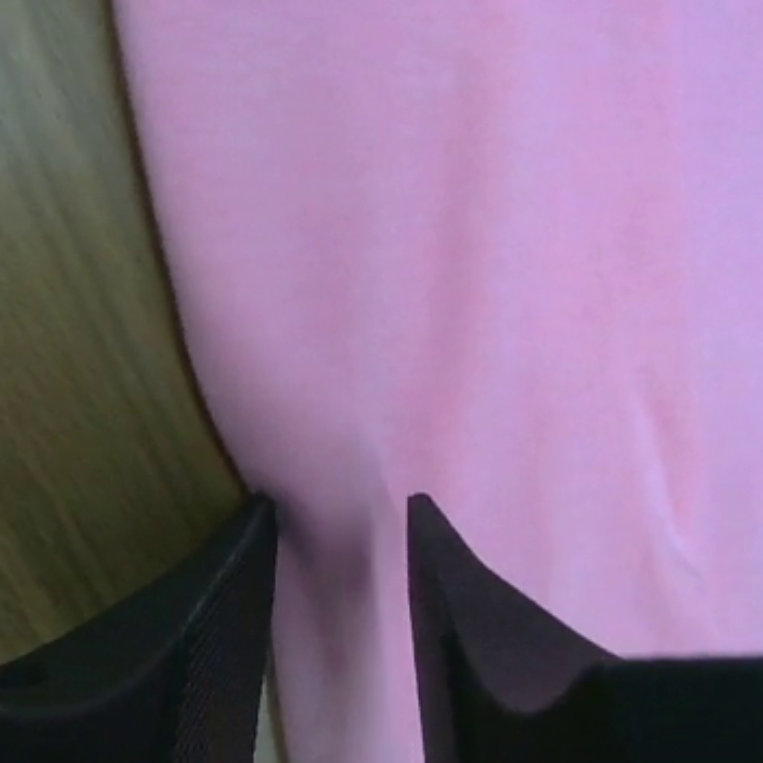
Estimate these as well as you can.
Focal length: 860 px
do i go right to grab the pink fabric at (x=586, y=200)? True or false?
true
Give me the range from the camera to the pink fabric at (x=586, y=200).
6.6 inches
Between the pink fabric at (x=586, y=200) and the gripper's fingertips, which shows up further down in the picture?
the gripper's fingertips
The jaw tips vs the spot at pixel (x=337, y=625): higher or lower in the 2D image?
higher
